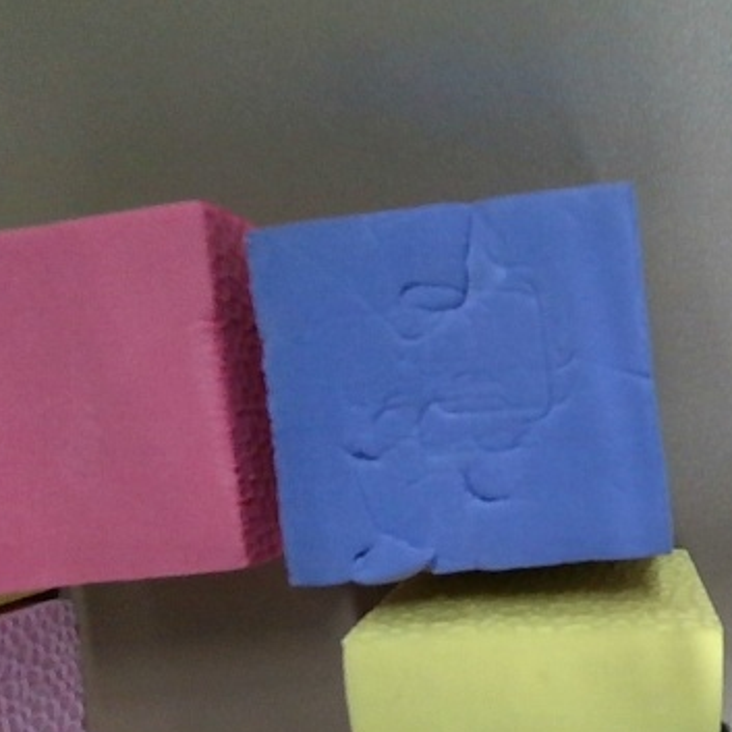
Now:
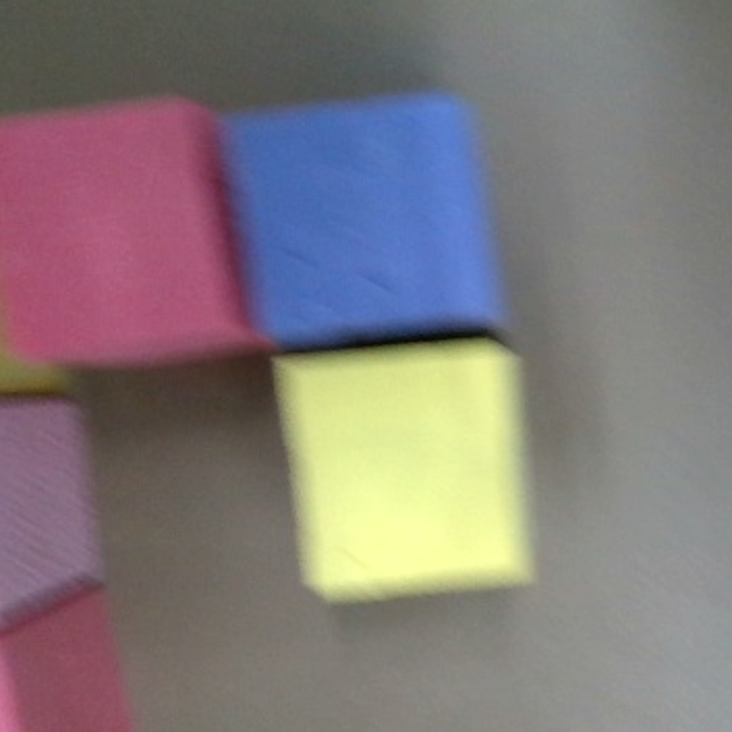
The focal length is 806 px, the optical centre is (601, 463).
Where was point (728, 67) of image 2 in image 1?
out of view
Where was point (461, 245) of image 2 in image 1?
[628, 440]
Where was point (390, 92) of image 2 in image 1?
[519, 183]
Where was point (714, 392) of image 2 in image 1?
out of view
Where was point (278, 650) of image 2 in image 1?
out of view
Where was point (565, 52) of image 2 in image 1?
out of view
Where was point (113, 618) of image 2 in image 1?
out of view
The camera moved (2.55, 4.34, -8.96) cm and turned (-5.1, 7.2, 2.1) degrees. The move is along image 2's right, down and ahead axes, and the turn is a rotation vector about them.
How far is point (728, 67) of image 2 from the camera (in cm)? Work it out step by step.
Match in image 1: out of view, so can't triangulate
Depth by eye ≈ 27.0 cm
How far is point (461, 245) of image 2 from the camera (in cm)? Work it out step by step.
Match in image 1: (628, 440)
Lens distortion: small
Without the rotation = (628, 440) rotated by (5.1, -7.2, -2.1) degrees = (524, 368)
Parallax in y = 368 - 245 = 123 px
Pixels from centre = 368 - 463 = -95 px
Depth = (focal length * move down - pixels from centre * move ahead) / parallax = (806 * 4.34 - (-95) * (-8.96)) / 123 = (3498.04 - 851.2) / 123 = 2646.84 / 123 = 21.5 cm
